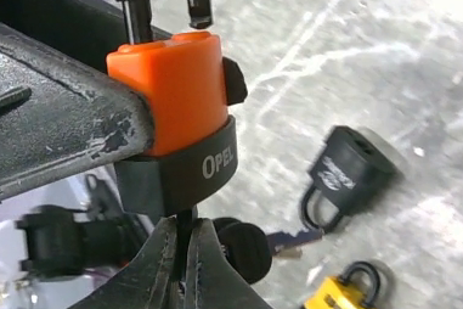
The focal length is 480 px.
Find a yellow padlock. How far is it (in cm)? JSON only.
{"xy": [338, 297], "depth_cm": 36.6}
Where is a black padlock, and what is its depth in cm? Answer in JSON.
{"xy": [351, 172], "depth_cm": 35.6}
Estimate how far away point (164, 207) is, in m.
0.122
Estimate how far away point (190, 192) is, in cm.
12.5
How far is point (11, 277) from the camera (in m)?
0.534
